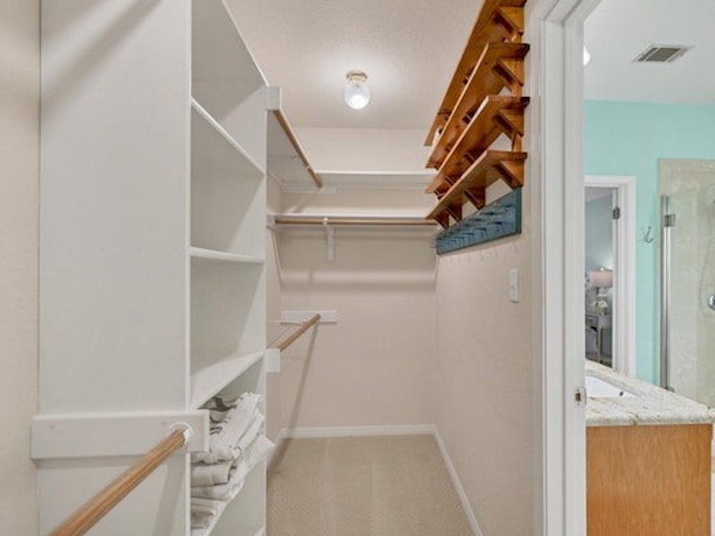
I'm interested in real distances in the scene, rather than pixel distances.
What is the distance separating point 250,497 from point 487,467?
988 millimetres

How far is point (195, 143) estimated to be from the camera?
1258 mm

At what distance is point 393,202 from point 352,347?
4.02ft

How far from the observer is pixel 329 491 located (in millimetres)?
2393

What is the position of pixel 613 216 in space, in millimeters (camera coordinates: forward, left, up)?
(2772, -1864, 377)

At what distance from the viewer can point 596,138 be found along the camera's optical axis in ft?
8.88

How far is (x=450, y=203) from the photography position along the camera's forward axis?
232 cm

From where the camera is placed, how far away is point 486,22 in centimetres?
137

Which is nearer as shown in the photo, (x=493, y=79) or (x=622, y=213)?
(x=493, y=79)

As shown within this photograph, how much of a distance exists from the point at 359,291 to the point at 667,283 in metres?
2.23

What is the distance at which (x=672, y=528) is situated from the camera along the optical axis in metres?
1.27

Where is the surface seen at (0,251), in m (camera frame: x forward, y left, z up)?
(0.82, 0.67, 0.03)

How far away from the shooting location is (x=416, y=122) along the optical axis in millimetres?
3092

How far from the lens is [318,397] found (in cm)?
326

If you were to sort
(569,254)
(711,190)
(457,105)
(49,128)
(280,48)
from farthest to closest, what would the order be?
(711,190) > (280,48) > (457,105) > (569,254) > (49,128)

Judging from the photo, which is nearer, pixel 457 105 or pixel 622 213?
pixel 457 105

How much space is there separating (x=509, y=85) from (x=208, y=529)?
161 centimetres

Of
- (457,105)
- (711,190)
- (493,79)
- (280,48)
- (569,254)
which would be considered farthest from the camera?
(711,190)

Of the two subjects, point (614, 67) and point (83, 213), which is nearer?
point (83, 213)

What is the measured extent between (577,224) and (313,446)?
2602 millimetres

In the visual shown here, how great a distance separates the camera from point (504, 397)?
1504 mm

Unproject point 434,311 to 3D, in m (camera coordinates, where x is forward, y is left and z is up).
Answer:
(3.24, -0.64, -0.36)

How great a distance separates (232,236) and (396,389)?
7.28ft
